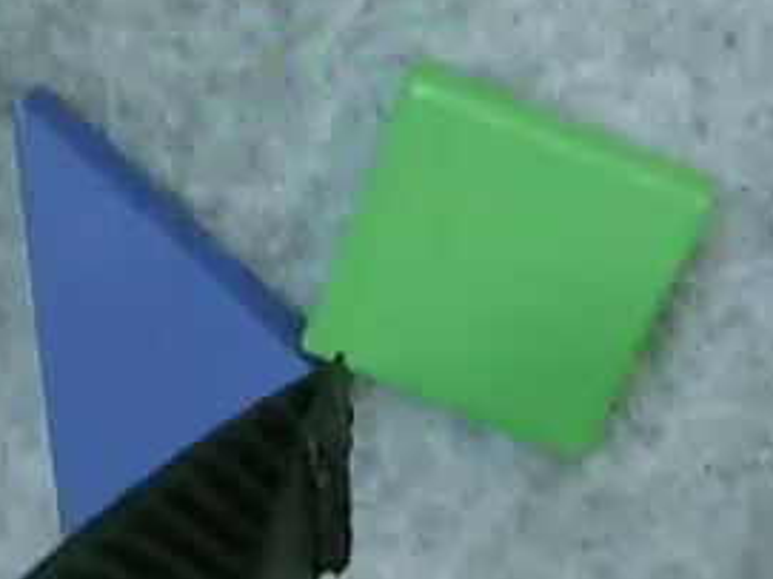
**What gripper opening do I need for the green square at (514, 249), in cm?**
about 3.5cm

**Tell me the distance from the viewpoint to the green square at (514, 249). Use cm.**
about 14.0cm

